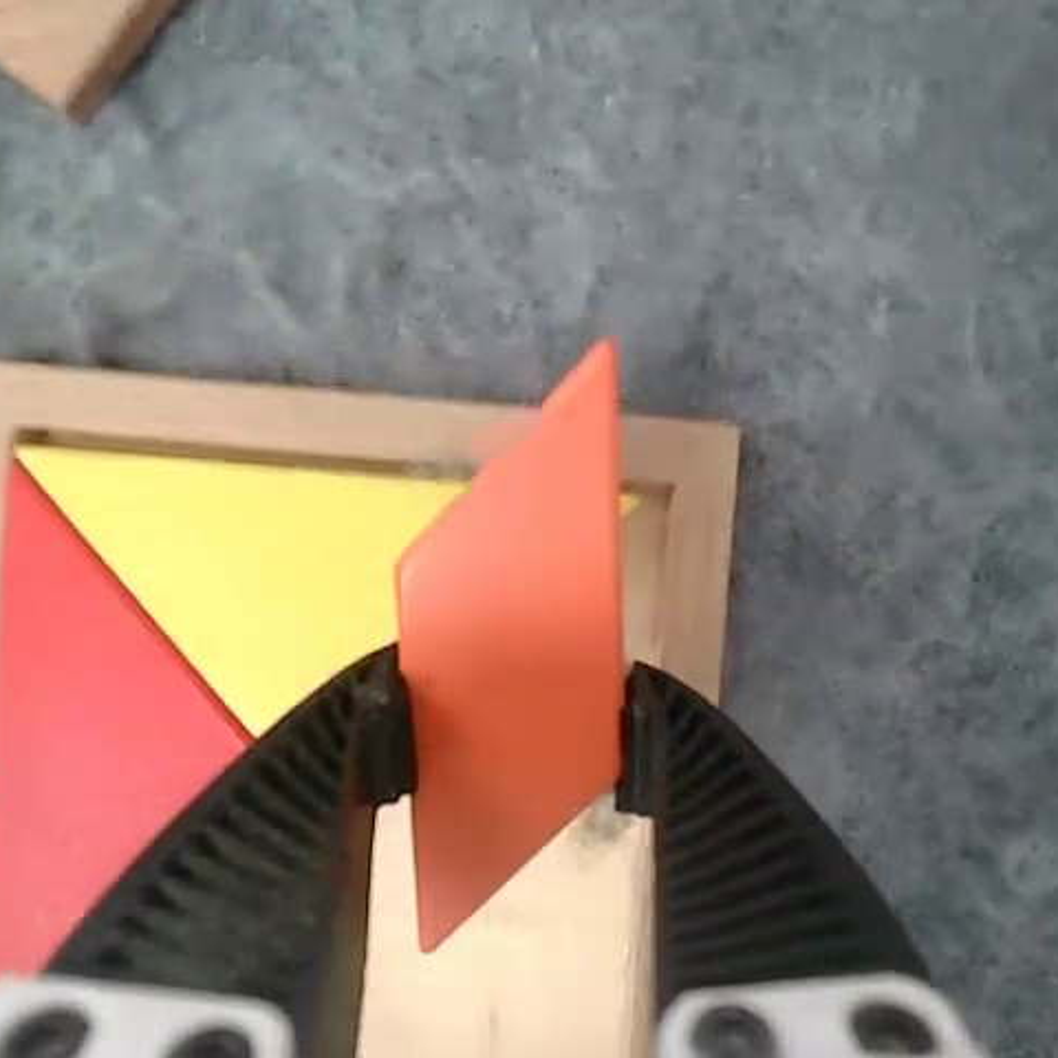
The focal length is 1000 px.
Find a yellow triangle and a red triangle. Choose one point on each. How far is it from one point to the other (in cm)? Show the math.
Yellow triangle: at (258, 554), depth ~ 15.7 cm
Red triangle: at (82, 730), depth ~ 15.7 cm
Offset across the image ~ 3.9 cm
Depth offset = 15.7 - 15.7 = 0.0 cm
Distance = sqrt(offset across the image**2 + depth offset**2) = sqrt(3.9**2 + 0.0**2) = 3.9 cm
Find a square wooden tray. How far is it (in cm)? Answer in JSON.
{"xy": [347, 404], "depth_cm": 16.1}
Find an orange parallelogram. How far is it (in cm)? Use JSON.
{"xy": [523, 598], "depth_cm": 11.8}
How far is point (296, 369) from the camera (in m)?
0.164
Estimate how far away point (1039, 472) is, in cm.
16.4
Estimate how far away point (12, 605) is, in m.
0.158
